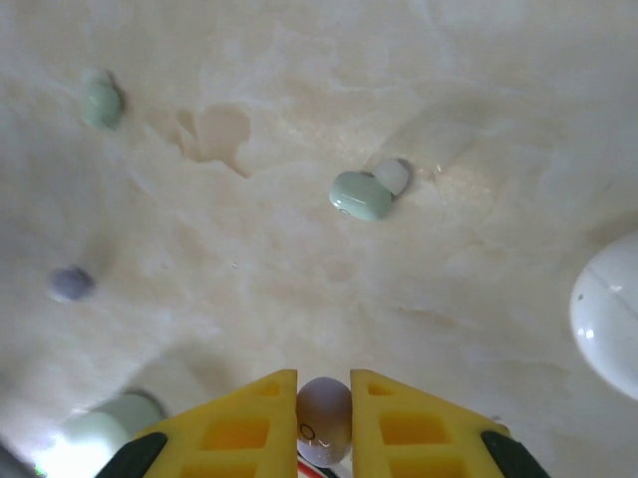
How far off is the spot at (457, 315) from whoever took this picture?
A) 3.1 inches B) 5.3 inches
B)
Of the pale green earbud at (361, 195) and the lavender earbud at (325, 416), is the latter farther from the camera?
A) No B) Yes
A)
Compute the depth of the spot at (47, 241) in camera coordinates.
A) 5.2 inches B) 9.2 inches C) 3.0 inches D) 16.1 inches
B)
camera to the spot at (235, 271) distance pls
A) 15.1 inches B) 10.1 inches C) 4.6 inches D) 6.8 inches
D)
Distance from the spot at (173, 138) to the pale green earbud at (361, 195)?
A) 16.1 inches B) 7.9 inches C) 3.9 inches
C)
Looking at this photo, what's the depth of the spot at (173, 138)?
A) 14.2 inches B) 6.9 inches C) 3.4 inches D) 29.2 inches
B)
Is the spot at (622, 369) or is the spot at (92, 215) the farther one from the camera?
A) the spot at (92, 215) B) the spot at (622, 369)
A)
